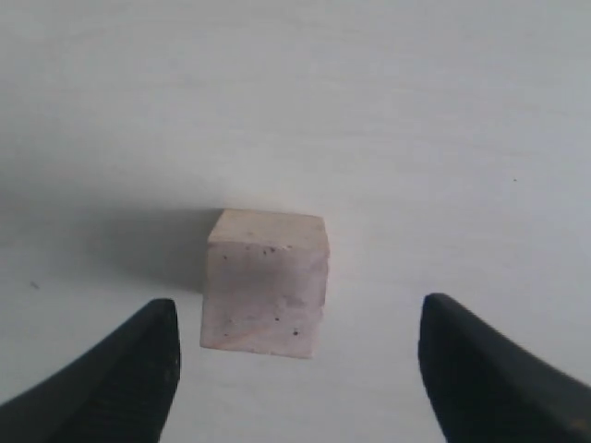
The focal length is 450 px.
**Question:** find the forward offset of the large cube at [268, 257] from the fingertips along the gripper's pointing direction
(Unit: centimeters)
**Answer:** 2.8

